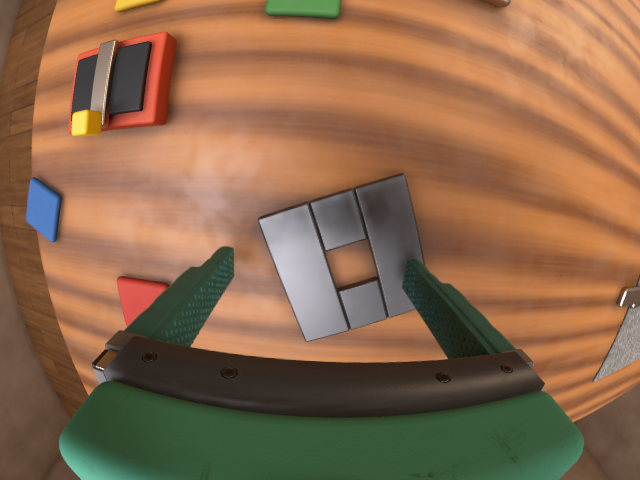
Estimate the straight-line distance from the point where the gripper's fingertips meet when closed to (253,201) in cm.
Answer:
7.1

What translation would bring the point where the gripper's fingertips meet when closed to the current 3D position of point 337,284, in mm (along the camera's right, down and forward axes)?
(14, 15, 22)

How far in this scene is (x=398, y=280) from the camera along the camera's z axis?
22.1cm

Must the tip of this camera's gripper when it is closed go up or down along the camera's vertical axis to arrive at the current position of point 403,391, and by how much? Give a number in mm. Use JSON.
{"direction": "down", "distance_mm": 18}

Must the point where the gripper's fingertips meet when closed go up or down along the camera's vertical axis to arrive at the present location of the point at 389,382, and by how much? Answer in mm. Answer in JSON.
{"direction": "down", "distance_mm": 17}

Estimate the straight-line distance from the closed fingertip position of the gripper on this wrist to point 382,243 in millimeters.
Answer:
51

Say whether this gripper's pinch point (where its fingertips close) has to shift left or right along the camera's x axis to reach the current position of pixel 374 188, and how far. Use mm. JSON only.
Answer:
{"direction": "right", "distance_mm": 39}

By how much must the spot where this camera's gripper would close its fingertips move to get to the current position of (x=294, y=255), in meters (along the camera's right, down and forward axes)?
(-0.020, -0.009, 0.005)

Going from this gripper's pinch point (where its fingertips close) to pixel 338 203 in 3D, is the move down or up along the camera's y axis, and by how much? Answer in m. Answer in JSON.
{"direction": "up", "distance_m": 0.047}

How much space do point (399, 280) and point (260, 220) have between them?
4.68 inches

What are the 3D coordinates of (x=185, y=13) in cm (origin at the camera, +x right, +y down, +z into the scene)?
(-11.1, -18.7, 16.2)

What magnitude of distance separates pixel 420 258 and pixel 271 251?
0.384ft

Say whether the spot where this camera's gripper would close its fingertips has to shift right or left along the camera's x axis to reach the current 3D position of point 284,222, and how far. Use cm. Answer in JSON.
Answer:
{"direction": "left", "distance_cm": 2.6}

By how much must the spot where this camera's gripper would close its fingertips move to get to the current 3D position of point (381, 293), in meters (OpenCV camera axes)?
(0.050, 0.022, 0.017)

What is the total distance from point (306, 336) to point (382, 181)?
142 mm

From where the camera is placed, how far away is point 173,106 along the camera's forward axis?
0.18 metres

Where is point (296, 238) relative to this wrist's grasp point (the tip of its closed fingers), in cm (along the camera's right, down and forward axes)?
(-1.8, -2.2, 0.2)

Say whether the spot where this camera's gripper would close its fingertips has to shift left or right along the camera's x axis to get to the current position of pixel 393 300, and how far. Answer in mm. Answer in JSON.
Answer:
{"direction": "right", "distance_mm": 61}

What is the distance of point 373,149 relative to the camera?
0.657 ft

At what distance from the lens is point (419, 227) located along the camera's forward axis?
21.7 centimetres
